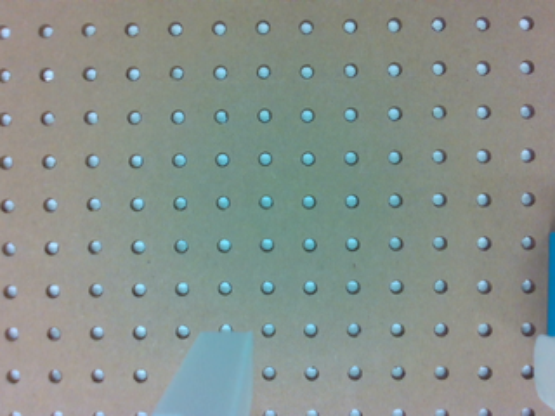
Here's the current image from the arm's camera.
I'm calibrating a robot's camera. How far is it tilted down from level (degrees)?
88 degrees

